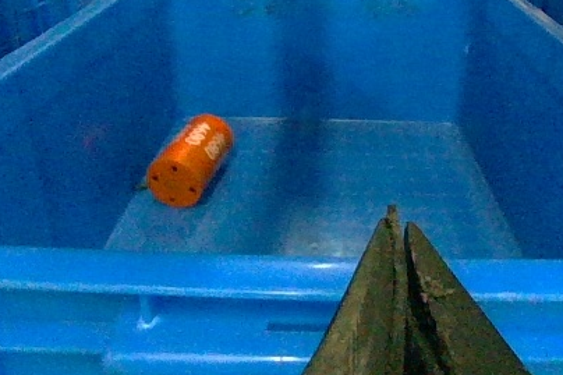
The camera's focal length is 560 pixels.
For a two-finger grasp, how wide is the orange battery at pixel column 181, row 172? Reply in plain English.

For the orange battery at pixel column 181, row 172, the width is 4.2 centimetres.

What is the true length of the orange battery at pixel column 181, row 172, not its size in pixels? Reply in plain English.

The actual length of the orange battery at pixel column 181, row 172 is close to 8.4 centimetres.

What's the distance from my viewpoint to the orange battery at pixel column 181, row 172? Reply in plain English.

The z-distance from the camera to the orange battery at pixel column 181, row 172 is 42.6 centimetres.

